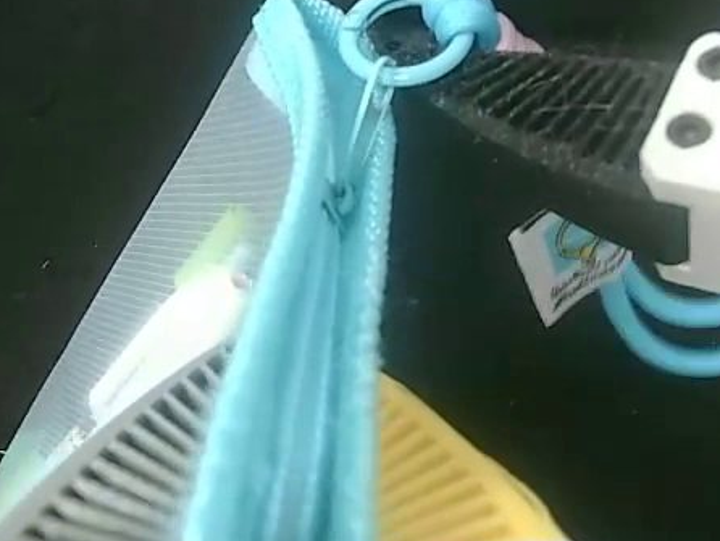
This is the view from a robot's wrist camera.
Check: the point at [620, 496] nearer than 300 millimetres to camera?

Yes

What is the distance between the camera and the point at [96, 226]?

It's 304 millimetres away.

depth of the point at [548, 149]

119 millimetres or so.

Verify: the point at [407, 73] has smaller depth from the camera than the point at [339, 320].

No

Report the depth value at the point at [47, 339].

Its depth is about 283 millimetres.

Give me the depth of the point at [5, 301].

Maybe 294 millimetres.

